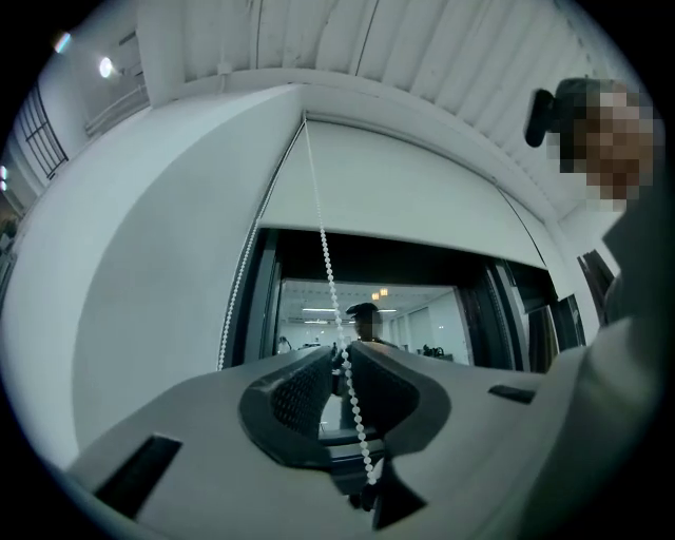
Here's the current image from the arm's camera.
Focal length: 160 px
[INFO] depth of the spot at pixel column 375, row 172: 0.512m.
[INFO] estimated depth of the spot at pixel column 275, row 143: 0.411m.
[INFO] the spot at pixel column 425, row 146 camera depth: 0.764m.
